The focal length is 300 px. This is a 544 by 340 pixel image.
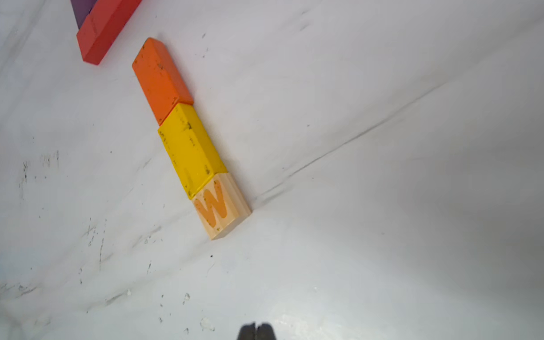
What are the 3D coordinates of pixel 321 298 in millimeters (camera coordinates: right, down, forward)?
(26, 65, 164)

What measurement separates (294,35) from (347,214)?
0.10 metres

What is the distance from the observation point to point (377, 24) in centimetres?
15.3

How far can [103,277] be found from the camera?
0.909 ft

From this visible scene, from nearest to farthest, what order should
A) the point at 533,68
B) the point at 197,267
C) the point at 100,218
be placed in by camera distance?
the point at 533,68
the point at 197,267
the point at 100,218

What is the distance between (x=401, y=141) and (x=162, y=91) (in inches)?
6.29

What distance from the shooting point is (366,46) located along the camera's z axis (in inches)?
6.10

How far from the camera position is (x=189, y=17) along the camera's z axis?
220 millimetres

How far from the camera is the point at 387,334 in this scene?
0.15m

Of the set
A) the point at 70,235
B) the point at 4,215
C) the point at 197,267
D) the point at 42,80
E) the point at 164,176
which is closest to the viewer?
the point at 197,267

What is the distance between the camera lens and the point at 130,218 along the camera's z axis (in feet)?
0.84

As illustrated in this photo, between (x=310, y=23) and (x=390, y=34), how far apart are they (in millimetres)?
44

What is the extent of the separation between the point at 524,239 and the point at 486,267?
17 millimetres

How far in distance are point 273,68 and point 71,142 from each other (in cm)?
25.8

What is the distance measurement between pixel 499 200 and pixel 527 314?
0.04 metres

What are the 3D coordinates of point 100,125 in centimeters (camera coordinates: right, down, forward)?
(-16.9, -4.1, 28.3)

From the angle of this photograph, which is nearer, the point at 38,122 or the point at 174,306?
the point at 174,306

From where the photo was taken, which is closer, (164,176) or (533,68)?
(533,68)

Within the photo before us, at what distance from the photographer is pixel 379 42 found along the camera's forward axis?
15.2 cm

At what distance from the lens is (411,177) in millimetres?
143

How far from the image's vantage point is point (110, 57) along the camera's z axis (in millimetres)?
276

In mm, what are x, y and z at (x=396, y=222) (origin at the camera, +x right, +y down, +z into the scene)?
(59, 24, 146)

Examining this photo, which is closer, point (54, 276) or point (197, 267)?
point (197, 267)
